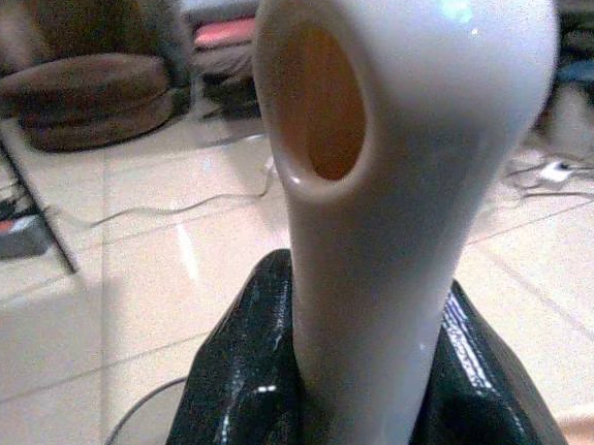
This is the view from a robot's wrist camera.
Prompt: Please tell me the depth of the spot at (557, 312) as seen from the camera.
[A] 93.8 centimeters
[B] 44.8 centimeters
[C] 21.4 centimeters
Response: A

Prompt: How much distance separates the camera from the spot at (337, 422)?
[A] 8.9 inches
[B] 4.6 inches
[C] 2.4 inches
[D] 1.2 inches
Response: C

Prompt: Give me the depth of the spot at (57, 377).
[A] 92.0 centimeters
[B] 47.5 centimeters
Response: A

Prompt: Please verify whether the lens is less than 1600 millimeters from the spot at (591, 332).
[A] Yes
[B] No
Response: A

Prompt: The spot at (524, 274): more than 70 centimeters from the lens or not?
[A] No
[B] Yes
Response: B

